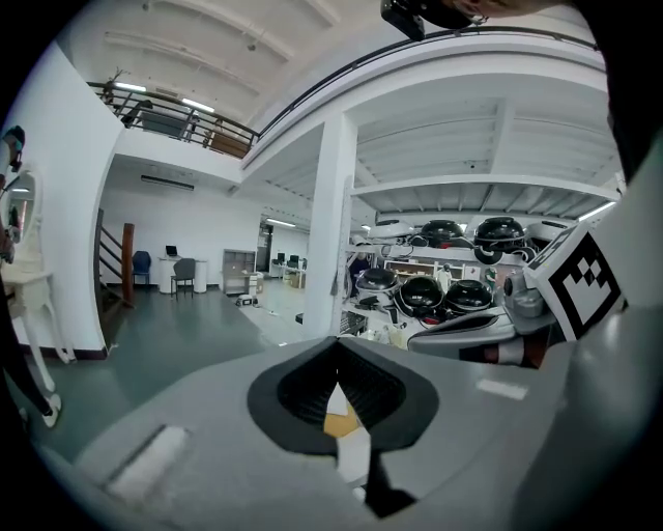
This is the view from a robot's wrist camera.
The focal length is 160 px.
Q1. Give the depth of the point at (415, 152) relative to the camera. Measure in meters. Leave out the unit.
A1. 1.69

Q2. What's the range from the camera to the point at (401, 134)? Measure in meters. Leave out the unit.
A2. 1.42

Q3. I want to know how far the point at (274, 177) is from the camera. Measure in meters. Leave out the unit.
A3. 2.81

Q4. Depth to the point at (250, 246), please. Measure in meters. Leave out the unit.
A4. 3.99

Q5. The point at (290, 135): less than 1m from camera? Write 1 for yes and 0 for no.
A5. 0

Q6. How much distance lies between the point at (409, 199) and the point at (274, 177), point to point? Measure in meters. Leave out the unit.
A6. 2.76

